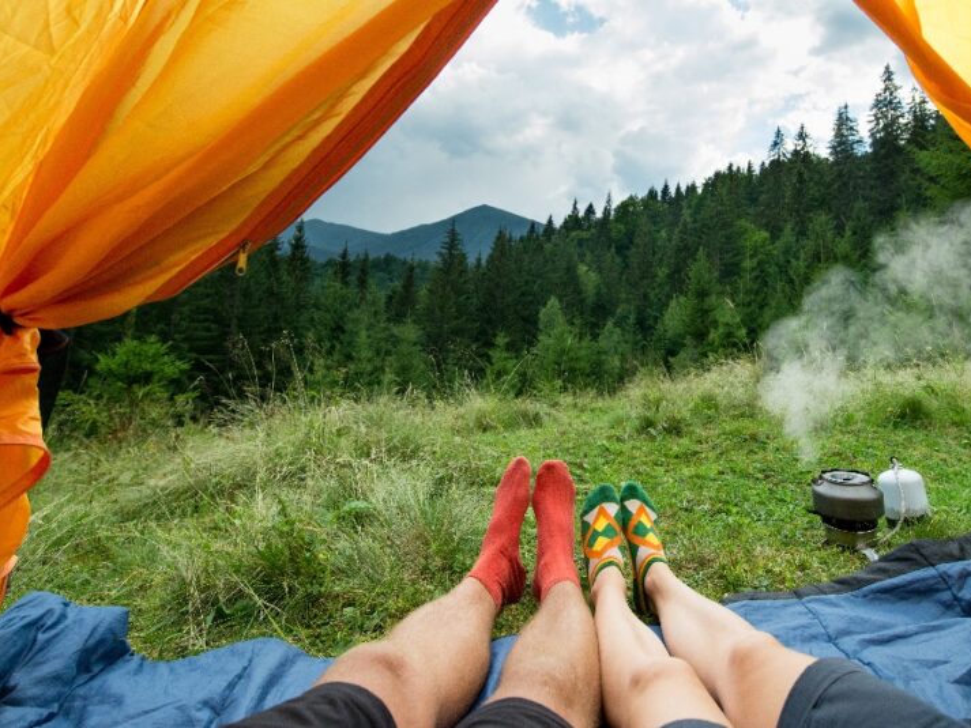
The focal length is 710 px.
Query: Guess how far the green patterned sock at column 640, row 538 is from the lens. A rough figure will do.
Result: Its depth is about 114 centimeters.
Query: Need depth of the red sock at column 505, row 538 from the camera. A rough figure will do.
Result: Somewhere near 108 centimeters.
